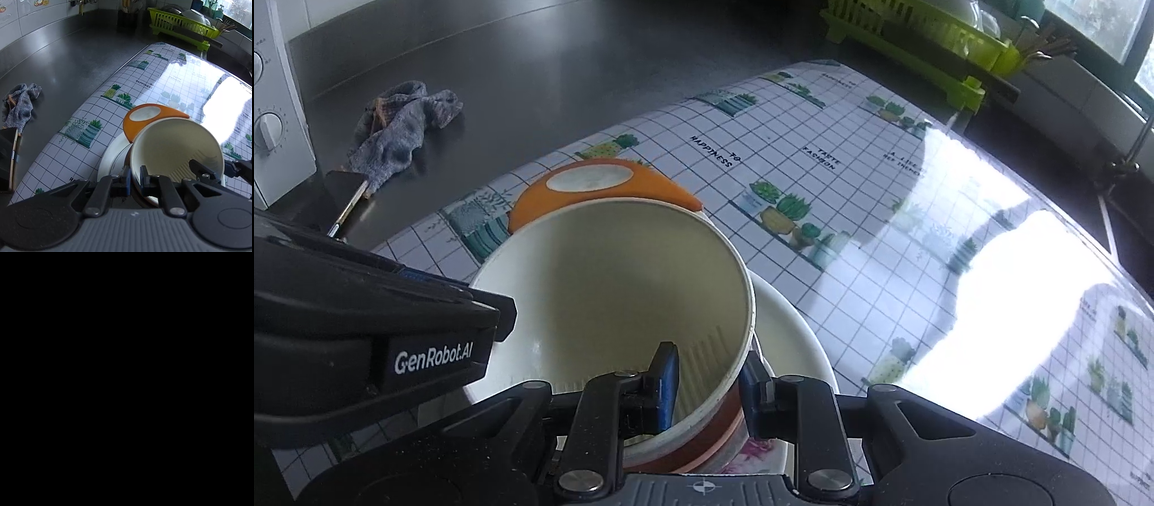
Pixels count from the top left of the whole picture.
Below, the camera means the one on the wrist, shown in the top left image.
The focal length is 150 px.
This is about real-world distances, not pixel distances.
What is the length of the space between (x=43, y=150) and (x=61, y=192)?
8.35 inches

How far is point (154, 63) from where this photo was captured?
0.460m

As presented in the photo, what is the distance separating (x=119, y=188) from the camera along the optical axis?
0.314 feet

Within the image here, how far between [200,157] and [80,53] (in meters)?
0.595

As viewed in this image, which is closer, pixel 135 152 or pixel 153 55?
pixel 135 152

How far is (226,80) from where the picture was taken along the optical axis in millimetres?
480

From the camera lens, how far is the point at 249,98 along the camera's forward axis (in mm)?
445

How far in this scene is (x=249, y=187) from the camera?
0.759 ft

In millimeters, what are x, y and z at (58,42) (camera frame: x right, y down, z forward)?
(-377, -460, 633)

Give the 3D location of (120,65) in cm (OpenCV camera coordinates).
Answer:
(-2.2, -22.3, 49.6)

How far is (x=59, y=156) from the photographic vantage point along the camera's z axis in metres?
0.240

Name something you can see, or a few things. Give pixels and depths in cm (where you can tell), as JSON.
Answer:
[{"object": "orange bowl", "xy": [150, 118], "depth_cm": 18.1}, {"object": "cream bowl", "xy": [175, 147], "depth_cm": 18.2}, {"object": "checked mat", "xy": [174, 77], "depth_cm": 43.4}, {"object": "phone", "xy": [3, 159]}, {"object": "grey rag", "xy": [19, 104], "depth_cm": 30.3}, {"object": "white plate", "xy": [112, 153], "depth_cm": 23.0}]

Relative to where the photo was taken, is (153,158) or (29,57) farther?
(29,57)

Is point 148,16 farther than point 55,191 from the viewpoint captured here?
Yes

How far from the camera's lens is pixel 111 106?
322mm

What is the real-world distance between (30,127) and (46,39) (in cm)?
58.6

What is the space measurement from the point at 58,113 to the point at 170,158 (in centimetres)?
29.7

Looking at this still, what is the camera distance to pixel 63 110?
35.5 centimetres
